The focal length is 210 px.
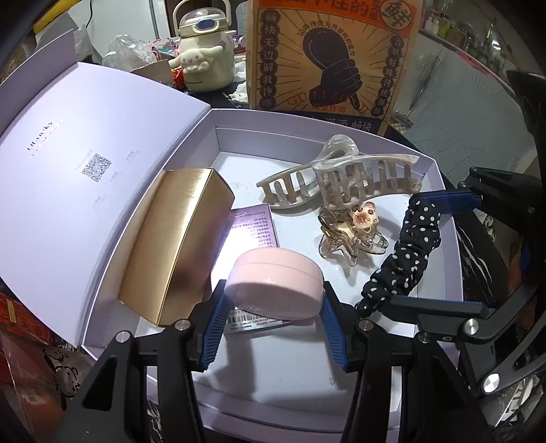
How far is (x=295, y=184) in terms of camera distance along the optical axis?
0.562 feet

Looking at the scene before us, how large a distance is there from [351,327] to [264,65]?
0.189 meters

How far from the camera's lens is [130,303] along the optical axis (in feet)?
0.328

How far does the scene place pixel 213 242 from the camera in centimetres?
13.5

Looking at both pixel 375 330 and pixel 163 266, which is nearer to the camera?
pixel 375 330

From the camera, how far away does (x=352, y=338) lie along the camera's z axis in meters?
0.070

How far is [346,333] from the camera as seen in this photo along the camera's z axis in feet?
0.238

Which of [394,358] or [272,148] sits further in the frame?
[272,148]

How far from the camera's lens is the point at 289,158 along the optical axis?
0.653 feet

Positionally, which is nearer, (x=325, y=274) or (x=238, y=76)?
(x=325, y=274)

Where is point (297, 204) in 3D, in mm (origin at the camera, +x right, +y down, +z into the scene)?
(20, -21, 168)

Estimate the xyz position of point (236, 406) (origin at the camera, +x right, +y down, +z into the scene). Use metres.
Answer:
(-0.023, 0.112, 0.097)

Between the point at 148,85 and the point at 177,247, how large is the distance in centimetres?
16.6

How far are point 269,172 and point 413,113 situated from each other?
155.1 centimetres

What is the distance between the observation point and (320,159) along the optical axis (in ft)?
0.563

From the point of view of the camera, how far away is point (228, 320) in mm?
121

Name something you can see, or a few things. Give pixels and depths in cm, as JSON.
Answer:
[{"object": "open lilac box", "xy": [430, 169], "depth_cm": 15.0}, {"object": "pink round compact", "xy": [276, 283], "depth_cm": 8.2}, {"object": "gold box", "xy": [177, 245], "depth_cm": 10.8}, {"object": "flat purple carton", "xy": [254, 226], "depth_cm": 15.2}]

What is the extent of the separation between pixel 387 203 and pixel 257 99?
157 mm
